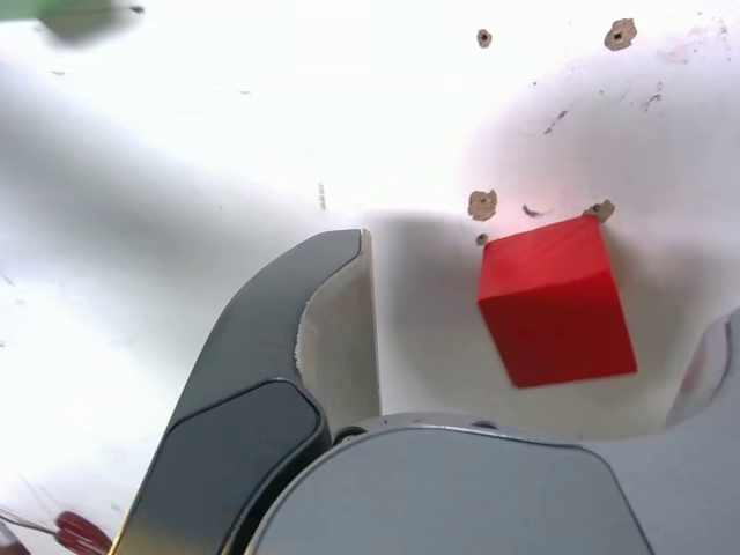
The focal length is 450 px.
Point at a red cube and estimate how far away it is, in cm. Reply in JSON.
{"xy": [548, 297], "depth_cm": 13.6}
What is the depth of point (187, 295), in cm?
23.9
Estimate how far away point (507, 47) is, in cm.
13.9
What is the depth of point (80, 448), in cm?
37.6
